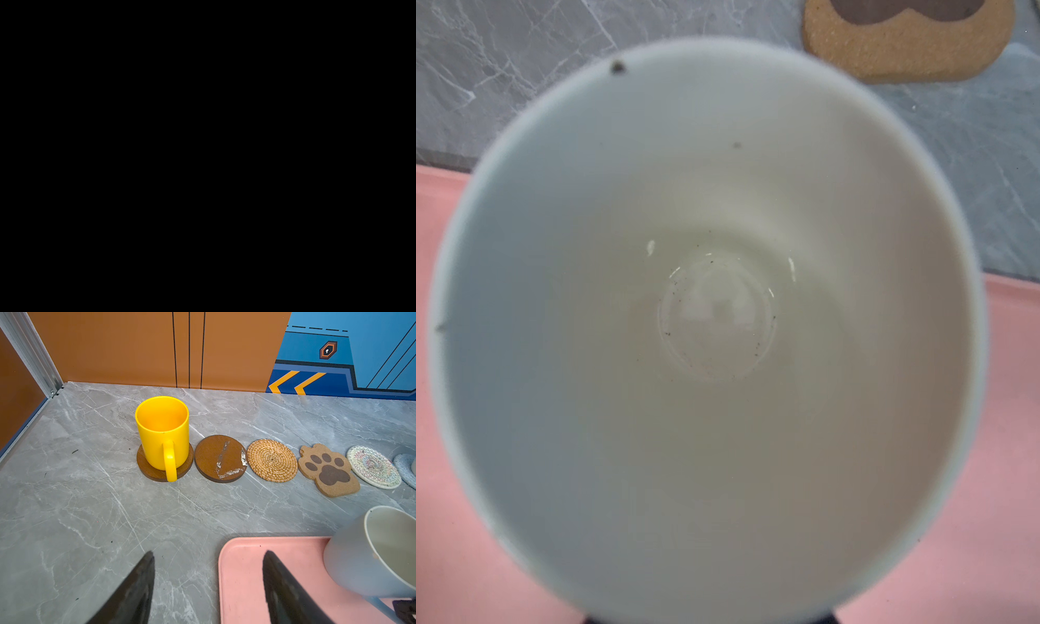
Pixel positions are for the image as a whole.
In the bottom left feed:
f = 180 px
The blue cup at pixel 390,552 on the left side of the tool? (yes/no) No
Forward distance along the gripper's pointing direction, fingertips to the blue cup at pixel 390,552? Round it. 9 cm ahead.
